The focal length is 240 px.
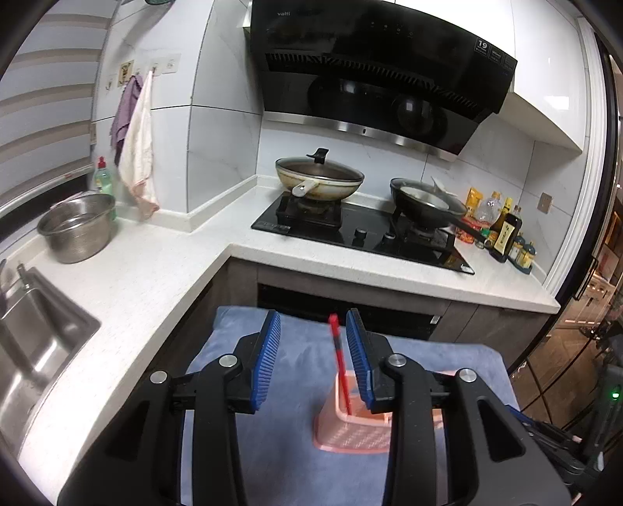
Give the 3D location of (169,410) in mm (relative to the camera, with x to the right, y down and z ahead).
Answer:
(-47, 51, 55)

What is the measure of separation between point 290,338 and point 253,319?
0.087m

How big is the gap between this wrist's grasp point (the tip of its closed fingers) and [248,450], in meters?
0.286

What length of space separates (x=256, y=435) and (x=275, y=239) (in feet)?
1.665

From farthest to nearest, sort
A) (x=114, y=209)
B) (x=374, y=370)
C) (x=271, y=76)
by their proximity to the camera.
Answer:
(x=271, y=76)
(x=114, y=209)
(x=374, y=370)

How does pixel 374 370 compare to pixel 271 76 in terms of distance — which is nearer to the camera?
pixel 374 370

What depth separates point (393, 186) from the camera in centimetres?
81.8

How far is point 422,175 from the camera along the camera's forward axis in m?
1.010

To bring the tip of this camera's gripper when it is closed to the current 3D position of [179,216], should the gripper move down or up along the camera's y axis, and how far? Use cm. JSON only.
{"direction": "up", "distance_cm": 13.6}

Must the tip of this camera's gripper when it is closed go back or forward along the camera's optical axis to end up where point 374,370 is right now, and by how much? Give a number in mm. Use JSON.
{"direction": "back", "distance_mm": 57}

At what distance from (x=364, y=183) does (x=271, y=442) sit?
1.049 meters

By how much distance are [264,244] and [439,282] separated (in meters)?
0.506

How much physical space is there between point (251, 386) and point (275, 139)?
112.4 cm

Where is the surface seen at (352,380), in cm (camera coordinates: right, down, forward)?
(4.8, 14.9, 24.8)

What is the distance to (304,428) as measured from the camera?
0.959 ft

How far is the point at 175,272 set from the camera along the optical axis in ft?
1.524

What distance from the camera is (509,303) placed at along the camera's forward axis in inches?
23.64

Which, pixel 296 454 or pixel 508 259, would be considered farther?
pixel 508 259

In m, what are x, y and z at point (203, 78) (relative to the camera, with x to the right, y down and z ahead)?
(-0.284, -0.457, 0.458)

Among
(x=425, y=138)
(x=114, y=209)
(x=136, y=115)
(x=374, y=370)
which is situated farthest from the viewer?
(x=425, y=138)

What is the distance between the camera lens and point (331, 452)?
261 millimetres

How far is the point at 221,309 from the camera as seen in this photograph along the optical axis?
0.523 m

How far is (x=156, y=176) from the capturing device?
0.555m

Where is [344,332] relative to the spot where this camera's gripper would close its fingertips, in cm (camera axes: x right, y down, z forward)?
(6.9, 13.5, 35.5)

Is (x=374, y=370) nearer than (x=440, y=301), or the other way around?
(x=374, y=370)

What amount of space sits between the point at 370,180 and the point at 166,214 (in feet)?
2.839

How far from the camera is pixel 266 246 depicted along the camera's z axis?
628 millimetres
